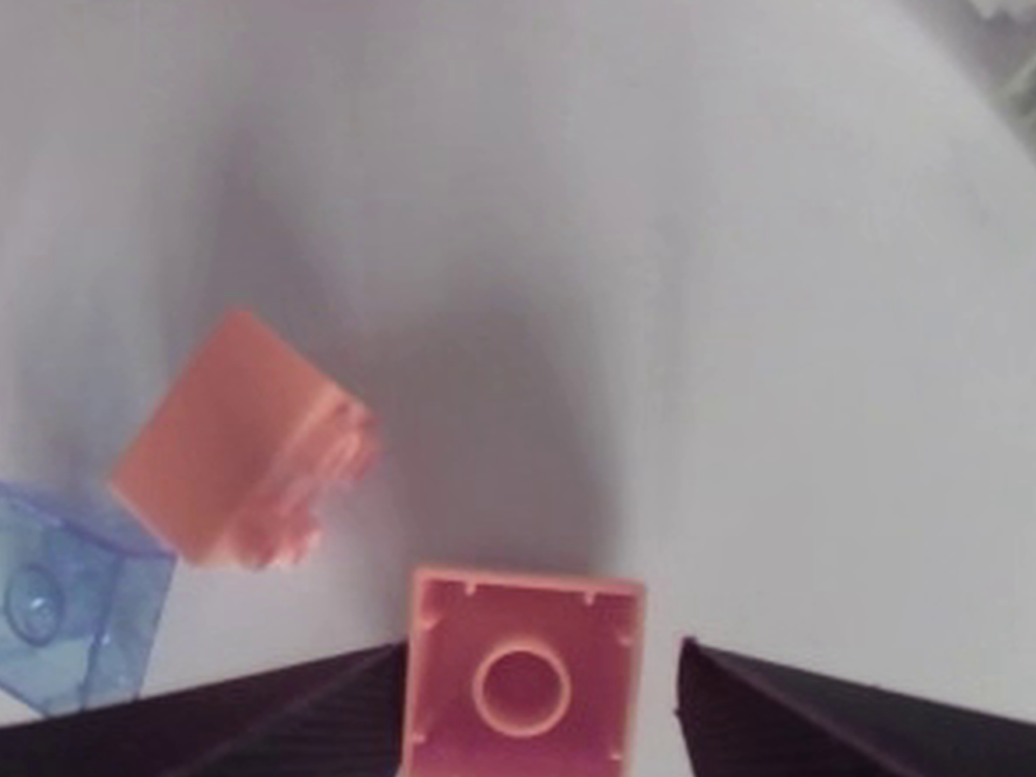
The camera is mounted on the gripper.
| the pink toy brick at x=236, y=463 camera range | 9.8 cm |
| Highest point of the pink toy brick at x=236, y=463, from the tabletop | 3.1 cm |
